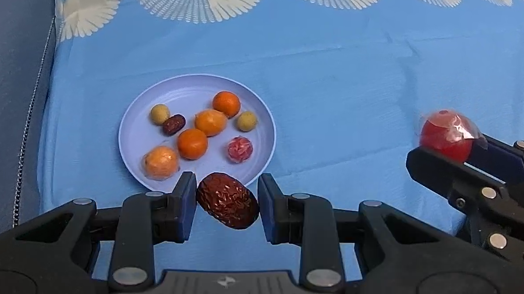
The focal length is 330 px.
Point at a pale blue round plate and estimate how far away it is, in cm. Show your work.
Position in the image: (188, 95)
Endpoints: (118, 138), (274, 124)
Span in pixels = sqrt((274 - 118)^2 + (138 - 124)^2) = 157 px
True span ≈ 20.2 cm
Depth = focal length * true span / span in pixels = 330 * 20.2 / 157 = 42.5 cm
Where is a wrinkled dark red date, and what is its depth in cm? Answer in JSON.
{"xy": [222, 195], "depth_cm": 13.7}
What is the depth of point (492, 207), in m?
0.090
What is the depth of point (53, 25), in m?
0.546
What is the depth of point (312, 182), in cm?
38.8
